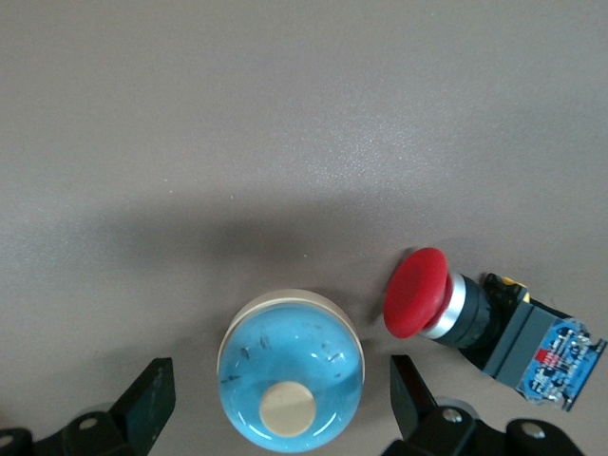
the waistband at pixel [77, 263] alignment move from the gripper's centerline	Not in the image.
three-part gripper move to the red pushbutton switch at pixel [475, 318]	Right 0.074 meters, up 0.029 meters, back 0.024 meters.
